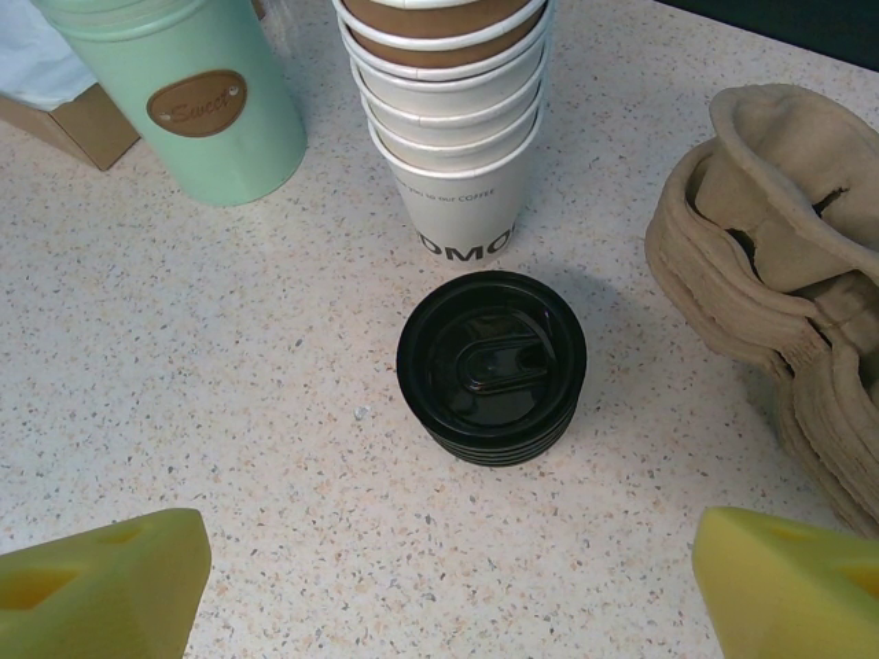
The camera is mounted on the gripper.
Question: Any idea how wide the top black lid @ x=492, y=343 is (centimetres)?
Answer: Best guess: 9.2 cm.

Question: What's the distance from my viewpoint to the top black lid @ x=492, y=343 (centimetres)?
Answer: Close to 27.8 cm.

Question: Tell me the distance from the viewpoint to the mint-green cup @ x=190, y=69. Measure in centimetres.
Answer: The camera is 29.6 cm from the mint-green cup @ x=190, y=69.

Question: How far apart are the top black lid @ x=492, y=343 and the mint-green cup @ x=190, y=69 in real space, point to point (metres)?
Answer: I get 0.226 m.

